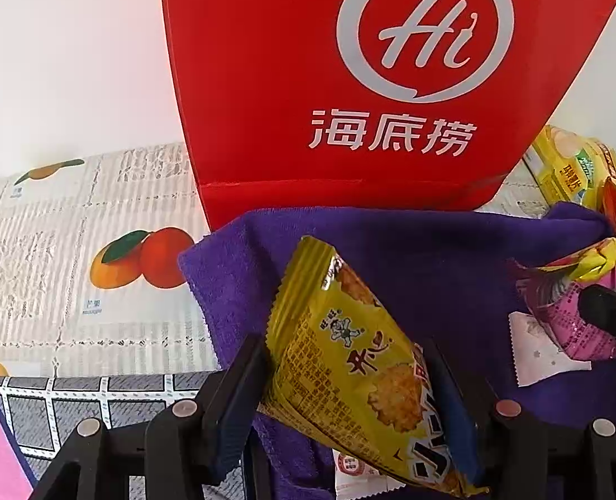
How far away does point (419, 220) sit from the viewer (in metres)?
0.216

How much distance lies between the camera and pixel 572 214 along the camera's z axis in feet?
0.793

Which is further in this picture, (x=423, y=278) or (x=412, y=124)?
(x=423, y=278)

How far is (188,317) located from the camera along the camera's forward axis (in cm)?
20.3

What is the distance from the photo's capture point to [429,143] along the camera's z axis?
0.183 meters

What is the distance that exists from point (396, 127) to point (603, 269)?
128mm

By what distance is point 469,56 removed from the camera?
0.131 meters

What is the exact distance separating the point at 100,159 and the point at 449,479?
13.38 inches

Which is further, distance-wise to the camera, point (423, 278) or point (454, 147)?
point (423, 278)

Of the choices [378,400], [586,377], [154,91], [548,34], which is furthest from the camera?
[154,91]

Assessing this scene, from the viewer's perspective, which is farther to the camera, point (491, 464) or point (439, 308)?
point (439, 308)

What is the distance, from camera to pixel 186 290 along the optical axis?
21.4 cm

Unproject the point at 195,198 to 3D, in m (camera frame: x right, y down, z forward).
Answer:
(-0.088, -0.040, 0.257)

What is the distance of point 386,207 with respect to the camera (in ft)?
0.751

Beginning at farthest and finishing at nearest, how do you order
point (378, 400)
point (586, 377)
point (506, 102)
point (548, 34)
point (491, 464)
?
point (586, 377)
point (506, 102)
point (548, 34)
point (378, 400)
point (491, 464)

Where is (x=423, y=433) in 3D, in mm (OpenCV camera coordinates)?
(32, 52, 84)

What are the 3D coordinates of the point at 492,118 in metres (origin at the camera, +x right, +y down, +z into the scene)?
(0.105, -0.077, 0.167)

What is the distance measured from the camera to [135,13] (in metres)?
0.182

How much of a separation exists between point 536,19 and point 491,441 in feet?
0.576

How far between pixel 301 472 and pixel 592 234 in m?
0.297

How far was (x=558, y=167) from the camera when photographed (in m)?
0.275

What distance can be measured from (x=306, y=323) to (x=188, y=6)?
4.84 inches

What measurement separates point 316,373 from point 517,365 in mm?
177
